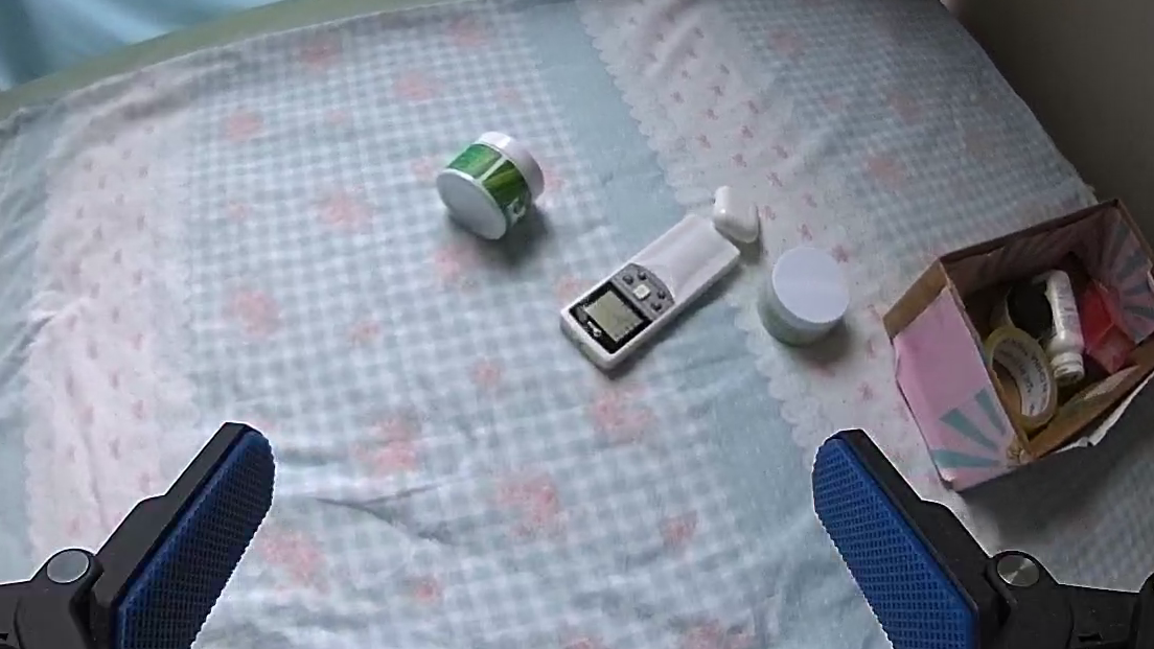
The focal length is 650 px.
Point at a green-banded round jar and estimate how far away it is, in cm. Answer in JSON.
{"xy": [491, 187], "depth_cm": 48.1}
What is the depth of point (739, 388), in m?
0.470
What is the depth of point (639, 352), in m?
0.481
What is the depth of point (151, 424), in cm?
41.3
